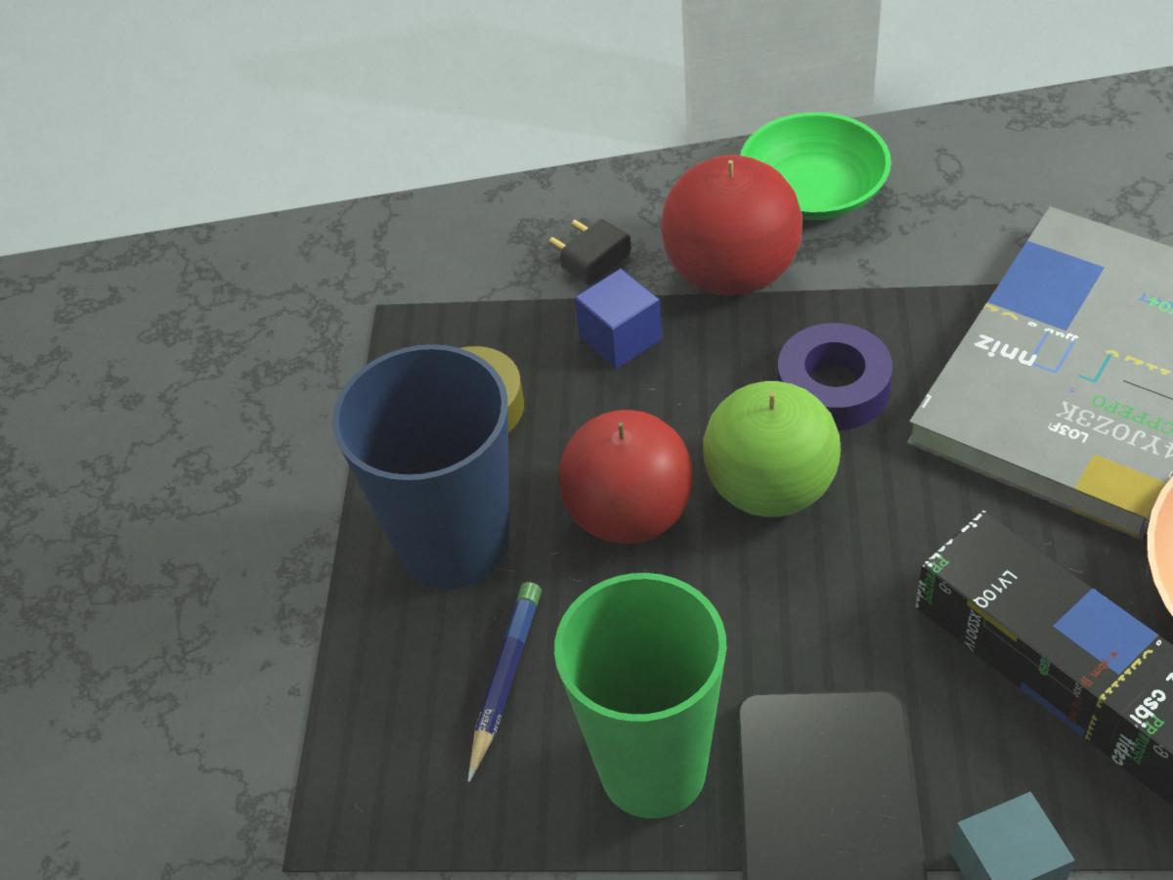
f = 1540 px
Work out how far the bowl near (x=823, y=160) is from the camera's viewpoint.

37.0 inches

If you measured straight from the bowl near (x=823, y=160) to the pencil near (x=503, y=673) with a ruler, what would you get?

15.7 inches

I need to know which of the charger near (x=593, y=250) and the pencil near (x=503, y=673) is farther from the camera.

the charger

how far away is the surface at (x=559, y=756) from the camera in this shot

27.7 inches

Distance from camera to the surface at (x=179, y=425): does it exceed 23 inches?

yes

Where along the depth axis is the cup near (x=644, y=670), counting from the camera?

26.6 inches

